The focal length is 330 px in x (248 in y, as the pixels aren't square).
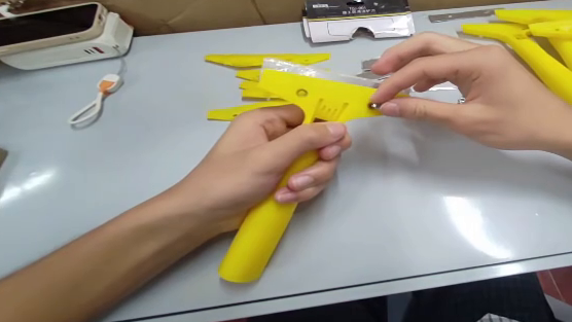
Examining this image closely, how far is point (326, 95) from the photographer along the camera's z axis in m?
0.214

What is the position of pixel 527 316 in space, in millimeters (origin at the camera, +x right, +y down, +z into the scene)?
(306, 270, 395)

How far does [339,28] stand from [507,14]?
19.7 cm

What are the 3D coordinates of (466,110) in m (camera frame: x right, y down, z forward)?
(0.104, -0.038, 0.171)

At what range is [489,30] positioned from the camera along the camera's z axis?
0.300m

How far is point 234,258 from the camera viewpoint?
0.827 feet

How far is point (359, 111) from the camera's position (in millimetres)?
216

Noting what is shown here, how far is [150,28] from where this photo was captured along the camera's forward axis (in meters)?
0.456

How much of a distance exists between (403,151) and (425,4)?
27.3 cm

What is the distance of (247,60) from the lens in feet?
1.251

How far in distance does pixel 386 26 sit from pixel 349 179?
23.1 cm

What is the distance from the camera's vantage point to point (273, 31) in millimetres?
405

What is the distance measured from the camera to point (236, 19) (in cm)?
42.6

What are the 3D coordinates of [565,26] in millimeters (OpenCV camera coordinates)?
(275, -178, 247)

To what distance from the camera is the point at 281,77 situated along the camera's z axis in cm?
21.3
